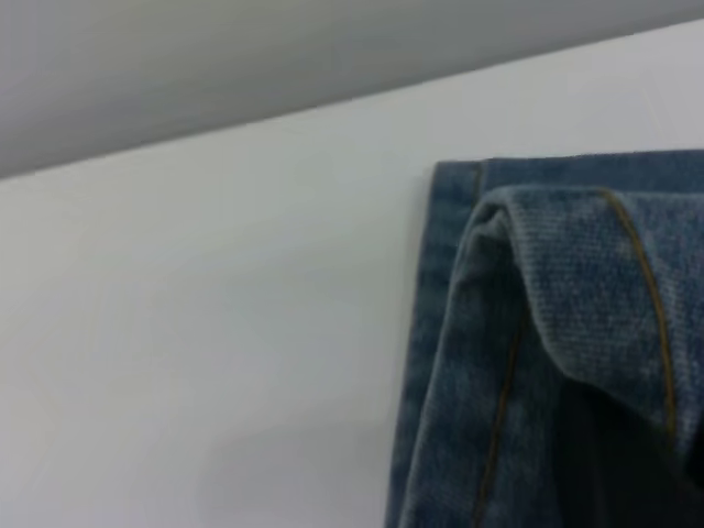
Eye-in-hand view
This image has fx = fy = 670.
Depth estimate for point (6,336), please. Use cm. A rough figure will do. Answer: Around 27 cm
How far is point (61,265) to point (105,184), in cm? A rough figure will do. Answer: Around 4 cm
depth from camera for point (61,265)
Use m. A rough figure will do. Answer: Around 0.28 m
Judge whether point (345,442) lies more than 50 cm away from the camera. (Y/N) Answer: N
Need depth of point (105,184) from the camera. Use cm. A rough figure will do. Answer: Around 30 cm
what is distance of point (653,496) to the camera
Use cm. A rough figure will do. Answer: Around 9 cm
